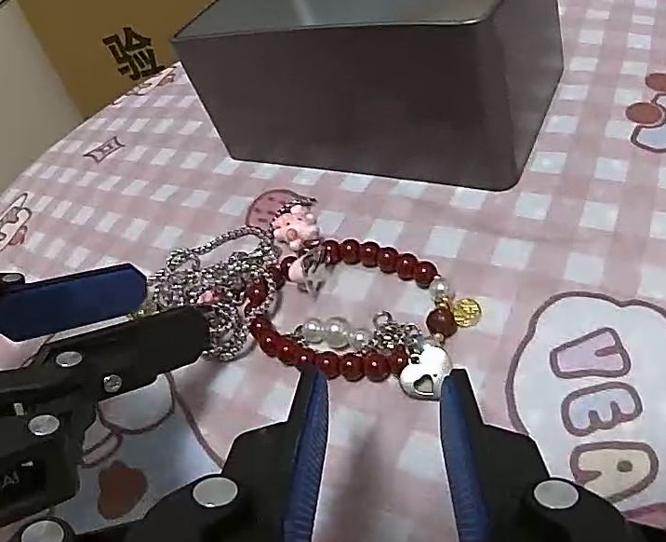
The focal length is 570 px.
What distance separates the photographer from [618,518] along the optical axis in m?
0.069

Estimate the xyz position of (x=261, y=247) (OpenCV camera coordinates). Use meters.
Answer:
(-0.027, -0.009, 0.218)

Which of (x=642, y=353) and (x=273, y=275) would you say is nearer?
(x=642, y=353)

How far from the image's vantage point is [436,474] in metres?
0.141

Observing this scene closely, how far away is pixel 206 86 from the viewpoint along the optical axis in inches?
9.23

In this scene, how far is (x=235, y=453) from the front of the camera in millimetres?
95

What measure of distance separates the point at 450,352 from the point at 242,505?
9.7cm

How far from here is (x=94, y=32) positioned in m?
0.872

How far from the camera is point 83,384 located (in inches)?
4.99

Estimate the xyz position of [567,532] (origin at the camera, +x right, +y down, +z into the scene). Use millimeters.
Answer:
(31, 36, 68)

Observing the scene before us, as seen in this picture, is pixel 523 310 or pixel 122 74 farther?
pixel 122 74

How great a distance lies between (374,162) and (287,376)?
9.2cm

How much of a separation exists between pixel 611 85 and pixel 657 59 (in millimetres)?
33

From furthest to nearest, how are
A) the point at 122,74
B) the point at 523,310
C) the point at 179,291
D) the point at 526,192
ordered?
the point at 122,74
the point at 179,291
the point at 526,192
the point at 523,310

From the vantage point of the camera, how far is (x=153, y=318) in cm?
15.6

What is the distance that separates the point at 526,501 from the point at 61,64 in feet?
3.658

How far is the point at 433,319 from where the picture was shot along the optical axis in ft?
0.557

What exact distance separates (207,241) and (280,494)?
0.163m

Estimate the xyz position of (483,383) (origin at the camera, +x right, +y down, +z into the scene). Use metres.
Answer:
(0.041, 0.031, 0.153)

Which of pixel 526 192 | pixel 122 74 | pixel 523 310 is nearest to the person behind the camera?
pixel 523 310

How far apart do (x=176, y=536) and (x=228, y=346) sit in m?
0.121

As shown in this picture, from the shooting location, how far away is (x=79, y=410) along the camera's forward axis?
0.123m

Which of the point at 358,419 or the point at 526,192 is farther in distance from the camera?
the point at 526,192
